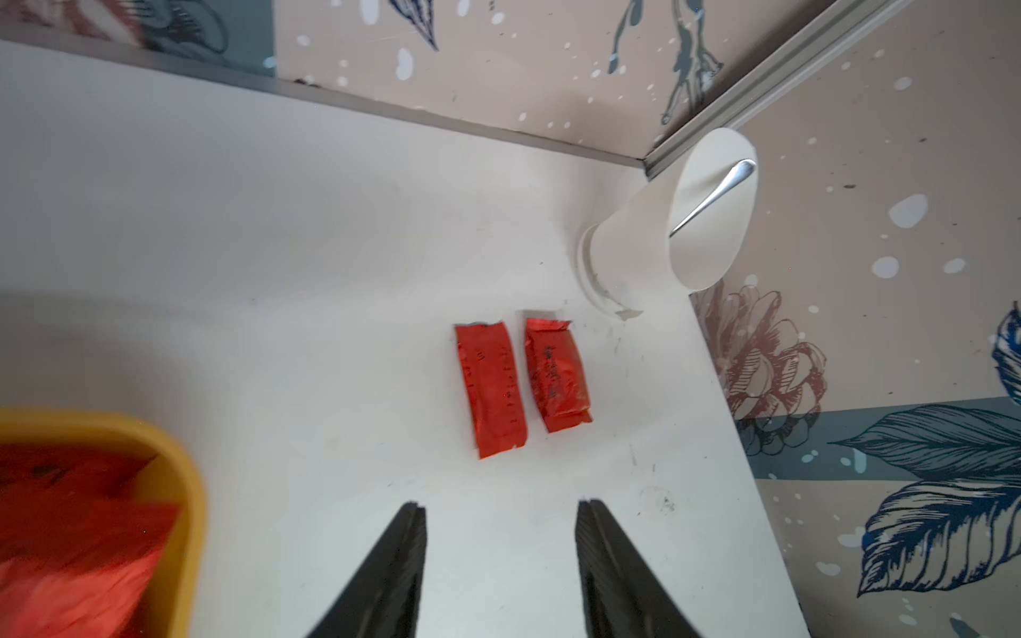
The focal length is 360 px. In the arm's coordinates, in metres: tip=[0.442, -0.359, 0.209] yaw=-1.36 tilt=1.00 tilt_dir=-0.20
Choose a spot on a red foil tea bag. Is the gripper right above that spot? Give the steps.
Red foil tea bag: at (558, 386)
Where the gripper would land: (356, 492)
Offset right in the picture ≈ 0.165 m
Offset up in the picture ≈ 0.083 m
Picture right, in the arm's axes = (cos(yaw), sin(yaw)) = (cos(-1.36), sin(-1.36)) = (0.209, -0.978)
Picture up, in the arm's axes = (-sin(yaw), cos(yaw)) = (0.978, 0.209)
Move = offset right × picture right + offset up × picture up = 0.165 × (0.209, -0.978) + 0.083 × (0.978, 0.209) = (0.116, -0.144) m
Goal = tip + move = (0.442, -0.359) + (0.116, -0.144) = (0.558, -0.503) m
Length of the move = √(0.116² + (-0.144)²) = 0.185 m
Lined up (within 0.02 m)? 0.185 ≥ 0.02, so no
